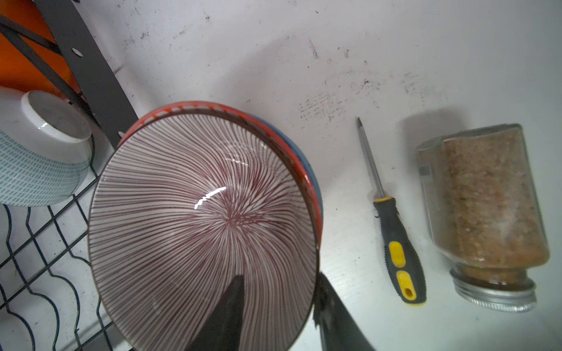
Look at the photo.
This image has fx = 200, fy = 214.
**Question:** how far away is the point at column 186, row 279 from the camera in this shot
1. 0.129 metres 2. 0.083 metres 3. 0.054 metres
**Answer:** 1.

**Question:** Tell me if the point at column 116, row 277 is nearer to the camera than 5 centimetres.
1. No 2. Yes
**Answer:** 1.

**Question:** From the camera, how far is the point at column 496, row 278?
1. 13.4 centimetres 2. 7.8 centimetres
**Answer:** 1.

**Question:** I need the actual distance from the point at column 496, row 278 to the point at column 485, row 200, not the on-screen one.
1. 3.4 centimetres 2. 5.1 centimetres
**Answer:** 2.

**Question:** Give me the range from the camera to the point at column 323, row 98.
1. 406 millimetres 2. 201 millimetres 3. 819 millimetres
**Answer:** 2.

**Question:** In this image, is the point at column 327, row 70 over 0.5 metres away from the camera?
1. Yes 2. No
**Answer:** 2.

